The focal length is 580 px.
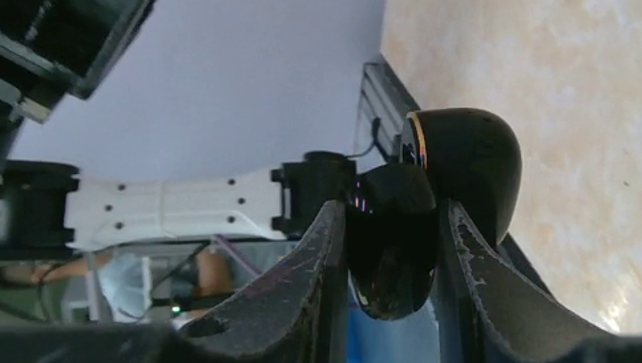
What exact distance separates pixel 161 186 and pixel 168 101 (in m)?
0.312

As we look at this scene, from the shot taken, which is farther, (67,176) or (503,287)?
(67,176)

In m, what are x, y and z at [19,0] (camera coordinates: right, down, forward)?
(-0.098, -0.060, 0.202)

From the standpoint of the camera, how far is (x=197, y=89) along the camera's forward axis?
850 millimetres

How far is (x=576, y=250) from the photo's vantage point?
33.9 cm

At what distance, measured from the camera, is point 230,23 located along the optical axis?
0.806m

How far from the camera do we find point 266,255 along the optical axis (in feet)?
3.045

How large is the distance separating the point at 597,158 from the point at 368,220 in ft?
0.759

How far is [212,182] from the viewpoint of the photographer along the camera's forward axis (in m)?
0.575

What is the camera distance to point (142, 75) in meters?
0.830

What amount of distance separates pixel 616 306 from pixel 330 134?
2.125ft

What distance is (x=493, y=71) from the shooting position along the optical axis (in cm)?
44.3

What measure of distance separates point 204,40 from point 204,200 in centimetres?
32.9

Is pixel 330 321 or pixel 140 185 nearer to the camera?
pixel 330 321

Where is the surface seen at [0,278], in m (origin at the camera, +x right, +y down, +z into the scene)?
(-0.407, 0.122, 0.826)

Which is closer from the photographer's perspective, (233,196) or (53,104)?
(53,104)

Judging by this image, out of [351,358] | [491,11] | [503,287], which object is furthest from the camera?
[351,358]

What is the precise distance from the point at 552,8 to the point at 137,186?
406mm

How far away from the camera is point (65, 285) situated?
2.757ft

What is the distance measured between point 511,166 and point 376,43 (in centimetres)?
71.9

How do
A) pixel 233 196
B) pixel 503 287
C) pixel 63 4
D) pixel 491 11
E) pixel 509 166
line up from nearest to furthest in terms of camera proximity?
pixel 503 287 → pixel 509 166 → pixel 63 4 → pixel 491 11 → pixel 233 196

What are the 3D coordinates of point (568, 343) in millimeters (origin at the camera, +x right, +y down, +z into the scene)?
(29, 19, 65)

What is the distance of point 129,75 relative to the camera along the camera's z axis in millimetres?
828
